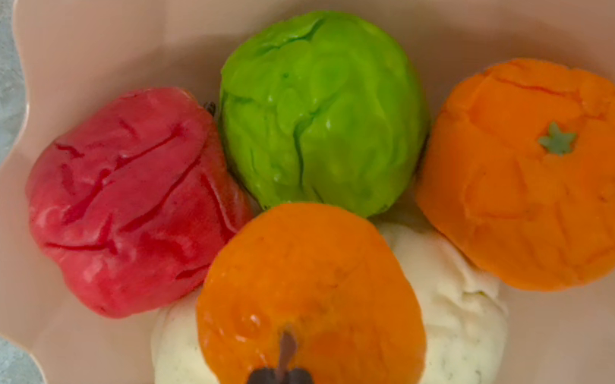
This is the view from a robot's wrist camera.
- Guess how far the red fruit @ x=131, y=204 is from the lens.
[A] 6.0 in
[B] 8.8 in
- [A] 6.0 in
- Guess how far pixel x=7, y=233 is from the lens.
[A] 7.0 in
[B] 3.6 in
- [A] 7.0 in
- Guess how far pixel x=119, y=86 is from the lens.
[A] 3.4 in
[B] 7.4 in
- [B] 7.4 in
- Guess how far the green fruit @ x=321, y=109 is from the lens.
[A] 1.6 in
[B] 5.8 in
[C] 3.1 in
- [B] 5.8 in
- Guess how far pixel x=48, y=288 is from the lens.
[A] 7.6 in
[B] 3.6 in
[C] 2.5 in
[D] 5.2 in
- [A] 7.6 in
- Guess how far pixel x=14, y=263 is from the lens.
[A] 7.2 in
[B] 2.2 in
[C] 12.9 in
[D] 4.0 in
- [A] 7.2 in
